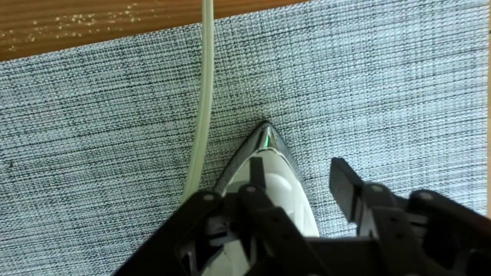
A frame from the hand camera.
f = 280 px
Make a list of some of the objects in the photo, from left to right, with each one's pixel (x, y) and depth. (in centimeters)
gray woven placemat: [96, 139]; 22.5 cm
translucent plastic tube: [198, 149]; 22.5 cm

